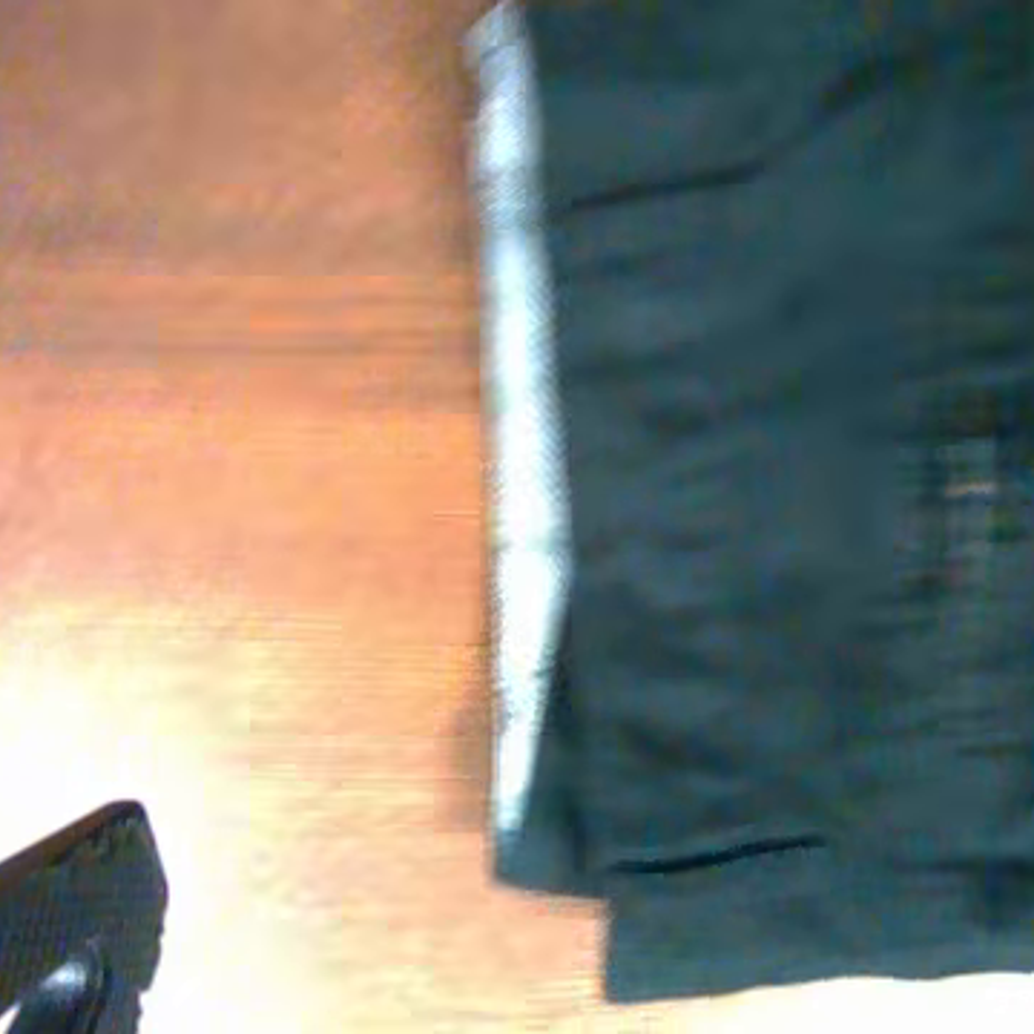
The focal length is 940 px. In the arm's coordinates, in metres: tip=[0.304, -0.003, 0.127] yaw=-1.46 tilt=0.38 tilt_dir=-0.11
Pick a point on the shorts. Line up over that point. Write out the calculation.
Shorts: pixel (992, 432)
Where the gripper would land: (567, 609)
Error right in the image ≈ 0.106 m
Error up in the image ≈ 0.045 m
Image right, in the arm's axes = (cos(yaw), sin(yaw)) = (cos(-1.46), sin(-1.46)) = (0.111, -0.994)
Image up, in the arm's axes = (-sin(yaw), cos(yaw)) = (0.994, 0.111)
Move = error right · image right + error up · image up = 0.106 · (0.111, -0.994) + 0.045 · (0.994, 0.111) = (0.056, -0.100) m
Goal = tip + move = (0.304, -0.003) + (0.056, -0.100) = (0.360, -0.103) m
Distance to move = √(0.056² + (-0.100)²) = 0.115 m
Lined up to begin with (within 0.02 m)? 0.115 ≥ 0.02, so no
